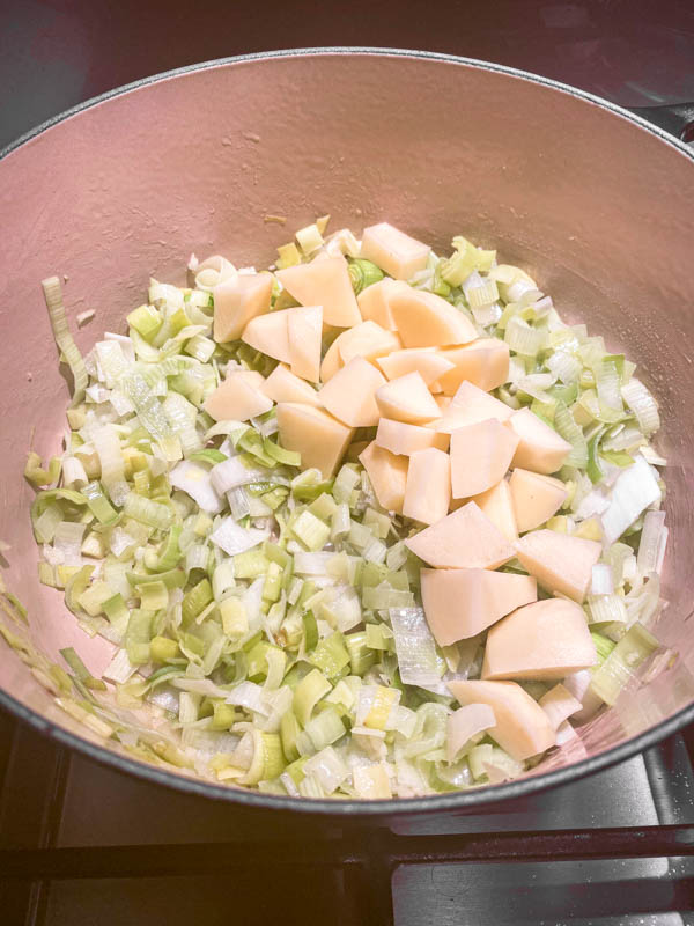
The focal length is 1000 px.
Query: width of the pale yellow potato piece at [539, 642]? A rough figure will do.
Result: That'd be about 3 centimeters.
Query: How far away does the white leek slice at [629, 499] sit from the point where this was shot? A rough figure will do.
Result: I'd say 33 centimeters.
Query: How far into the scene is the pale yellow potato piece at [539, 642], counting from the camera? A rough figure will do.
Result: About 29 centimeters from the camera.
